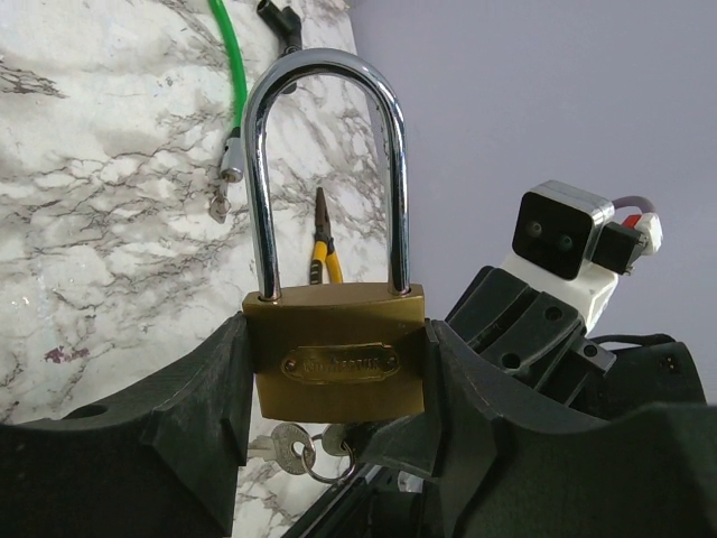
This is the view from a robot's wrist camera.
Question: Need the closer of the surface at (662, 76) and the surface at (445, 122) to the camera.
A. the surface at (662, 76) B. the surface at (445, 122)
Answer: A

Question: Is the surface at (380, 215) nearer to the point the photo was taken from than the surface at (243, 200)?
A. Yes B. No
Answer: B

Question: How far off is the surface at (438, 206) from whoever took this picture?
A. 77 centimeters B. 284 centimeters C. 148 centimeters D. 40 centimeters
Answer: A

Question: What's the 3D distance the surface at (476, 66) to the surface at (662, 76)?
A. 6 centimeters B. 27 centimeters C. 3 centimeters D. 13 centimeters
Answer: B

